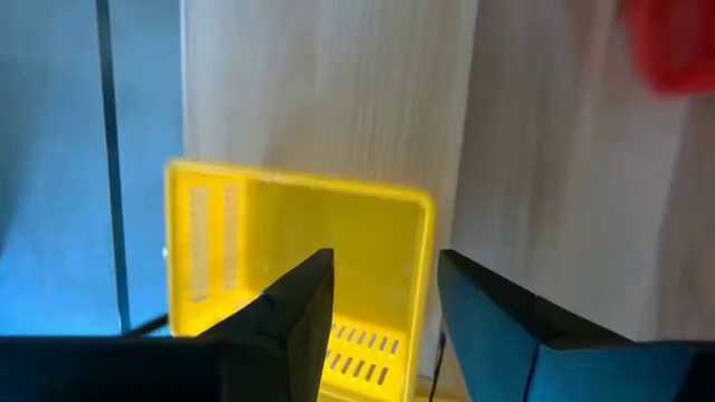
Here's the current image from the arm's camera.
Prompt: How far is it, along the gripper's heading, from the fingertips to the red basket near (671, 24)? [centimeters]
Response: Approx. 12.0 centimeters

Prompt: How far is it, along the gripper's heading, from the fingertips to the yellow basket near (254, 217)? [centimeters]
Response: Approx. 13.9 centimeters

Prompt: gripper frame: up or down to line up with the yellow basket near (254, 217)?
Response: Down

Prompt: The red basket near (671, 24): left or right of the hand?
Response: Right

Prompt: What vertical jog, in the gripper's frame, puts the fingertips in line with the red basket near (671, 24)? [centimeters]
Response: Up: 8.1 centimeters

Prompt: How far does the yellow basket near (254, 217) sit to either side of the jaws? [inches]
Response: Left: 3.3 inches

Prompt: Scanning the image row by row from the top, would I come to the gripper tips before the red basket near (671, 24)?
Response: No

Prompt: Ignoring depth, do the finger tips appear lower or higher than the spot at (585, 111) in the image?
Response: Lower

